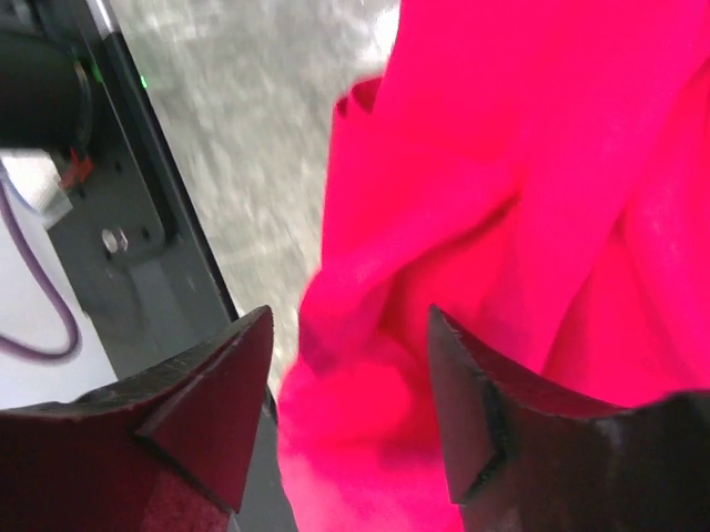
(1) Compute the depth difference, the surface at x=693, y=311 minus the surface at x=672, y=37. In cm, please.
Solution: 2.2
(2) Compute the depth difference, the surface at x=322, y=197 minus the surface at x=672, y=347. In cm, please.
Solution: 5.7
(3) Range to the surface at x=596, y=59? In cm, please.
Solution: 13.0
